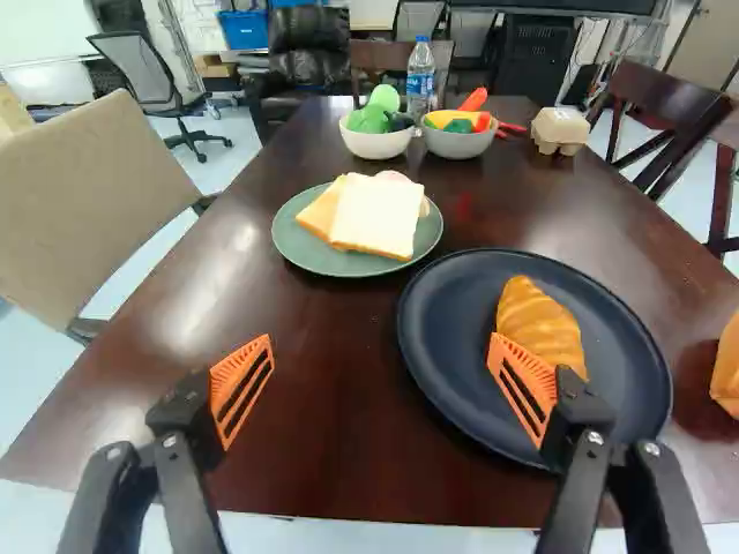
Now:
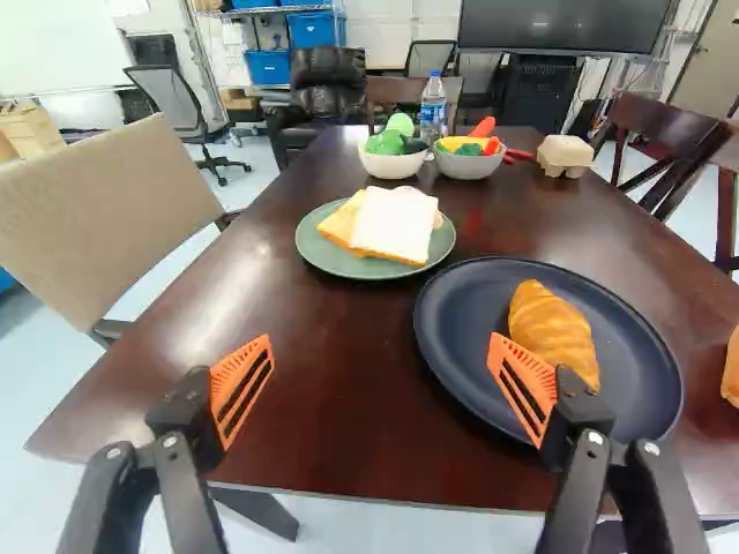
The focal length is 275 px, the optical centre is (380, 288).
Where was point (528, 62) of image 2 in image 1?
[523, 24]
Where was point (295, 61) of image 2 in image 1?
[273, 23]
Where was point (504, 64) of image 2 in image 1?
[498, 25]
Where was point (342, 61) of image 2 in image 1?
[324, 22]
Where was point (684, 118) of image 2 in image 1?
[684, 90]
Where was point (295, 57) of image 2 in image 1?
[273, 18]
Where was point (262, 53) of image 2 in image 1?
[238, 14]
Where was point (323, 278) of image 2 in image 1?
[303, 276]
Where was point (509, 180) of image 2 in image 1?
[501, 158]
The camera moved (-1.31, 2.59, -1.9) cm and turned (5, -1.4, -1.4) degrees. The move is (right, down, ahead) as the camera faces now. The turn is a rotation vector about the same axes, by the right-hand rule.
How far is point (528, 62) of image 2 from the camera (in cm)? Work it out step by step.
Same point in image 1: (523, 24)
Lens distortion: too large to triangulate
Depth ≈ 250.5 cm
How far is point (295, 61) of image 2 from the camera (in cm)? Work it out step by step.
Same point in image 1: (273, 23)
Lens distortion: small
With the camera's turn undone = (273, 23) rotated by (-5, 1.4, 1.4) degrees = (294, 66)
Disparity in y = 66 − 61 = 5 px, too small to triangulate
Depth ≈ 233.4 cm
